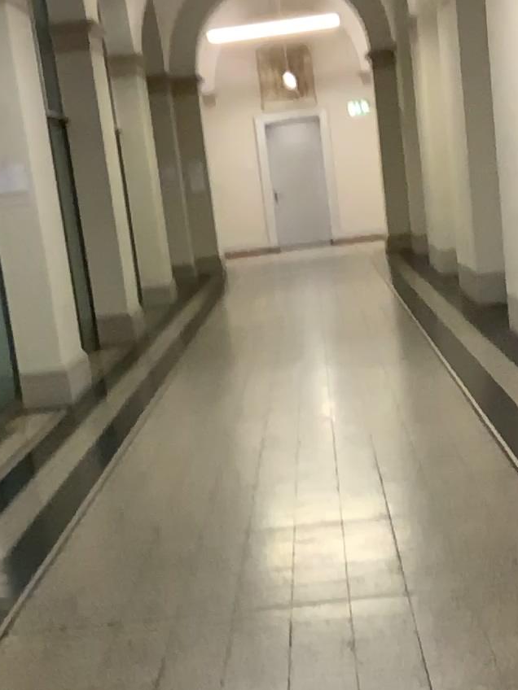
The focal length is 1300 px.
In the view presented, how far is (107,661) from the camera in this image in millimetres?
4059

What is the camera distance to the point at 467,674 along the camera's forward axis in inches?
143

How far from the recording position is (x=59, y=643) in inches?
169

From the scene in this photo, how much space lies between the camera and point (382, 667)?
12.3ft
